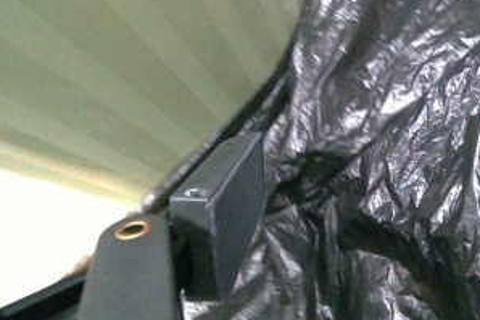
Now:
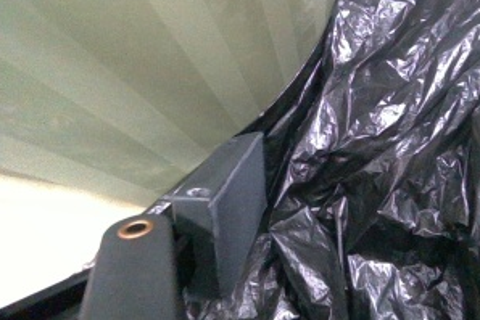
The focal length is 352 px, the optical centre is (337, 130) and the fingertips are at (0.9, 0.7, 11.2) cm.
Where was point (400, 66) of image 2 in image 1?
[363, 77]
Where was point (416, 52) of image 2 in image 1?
[376, 66]
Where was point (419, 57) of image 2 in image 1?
[380, 70]
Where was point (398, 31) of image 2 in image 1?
[358, 47]
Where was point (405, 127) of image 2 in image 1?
[371, 130]
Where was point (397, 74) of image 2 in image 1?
[360, 84]
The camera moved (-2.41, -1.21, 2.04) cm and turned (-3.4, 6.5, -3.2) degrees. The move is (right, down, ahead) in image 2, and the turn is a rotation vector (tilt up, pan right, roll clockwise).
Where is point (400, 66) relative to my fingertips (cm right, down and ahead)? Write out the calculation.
Same point in image 1: (363, 77)
Lens distortion: small
Corrected for the turn = (363, 77) rotated by (3.4, -6.5, 3.2) degrees = (327, 56)
Parallax in x = 327 − 400 = -73 px
Pixels from centre = 327 − 337 = -10 px
Depth = (focal length × move right − pixels from centre × move ahead) ÷ parallax = (352 × (-2.41) − (-10) × 2.04) ÷ (-73) = (-848.32 − (-20.4)) ÷ (-73) = -827.92 ÷ (-73) = 11.3 cm
Right of the camera = (x − centre x) × depth ÷ focal length = (400 − 337) × 11.3 ÷ 352 = 2.0 cm
Down from the camera = (y − centre y) × depth ÷ focal length = (66 − 130) × 11.3 ÷ 352 = -2.1 cm
Offset = (right, down, depth) − fingertips = (2.0, -2.1, 11.3) − (0.9, 0.7, 11.2) = (1.1, -2.8, 0.1) cm
Between the fingers? no
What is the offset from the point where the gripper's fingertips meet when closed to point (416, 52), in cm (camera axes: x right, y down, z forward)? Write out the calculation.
Same point in image 1: (376, 66)
Lens distortion: small
Corrected for the turn = (376, 66) rotated by (3.4, -6.5, 3.2) degrees = (340, 46)
Parallax in x = 340 − 416 = -76 px
Pixels from centre = 340 − 337 = 3 px
Depth = (focal length × move right − pixels from centre × move ahead) ÷ parallax = (352 × (-2.41) − 3 × 2.04) ÷ (-76) = (-848.32 − 6.12) ÷ (-76) = -854.44 ÷ (-76) = 11.2 cm
Right of the camera = (x − centre x) × depth ÷ focal length = (416 − 337) × 11.2 ÷ 352 = 2.5 cm
Down from the camera = (y − centre y) × depth ÷ focal length = (52 − 130) × 11.2 ÷ 352 = -2.5 cm
Offset = (right, down, depth) − fingertips = (2.5, -2.5, 11.2) − (0.9, 0.7, 11.2) = (1.6, -3.2, 0.0) cm
Between the fingers? no
